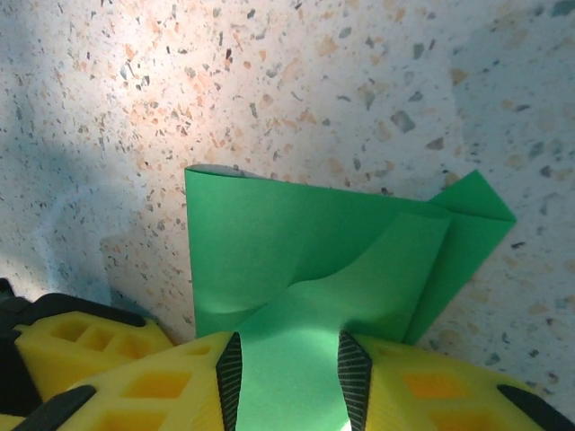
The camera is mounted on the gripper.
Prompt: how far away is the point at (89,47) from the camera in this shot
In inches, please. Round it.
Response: approx. 4 inches

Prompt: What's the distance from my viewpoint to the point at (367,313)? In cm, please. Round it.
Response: approx. 8 centimeters

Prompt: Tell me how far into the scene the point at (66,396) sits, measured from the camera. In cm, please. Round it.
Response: approx. 6 centimeters

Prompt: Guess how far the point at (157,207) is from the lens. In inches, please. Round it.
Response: approx. 5 inches

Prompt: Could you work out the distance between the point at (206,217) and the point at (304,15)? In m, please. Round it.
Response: approx. 0.06 meters

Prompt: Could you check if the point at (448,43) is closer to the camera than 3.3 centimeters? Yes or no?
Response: no

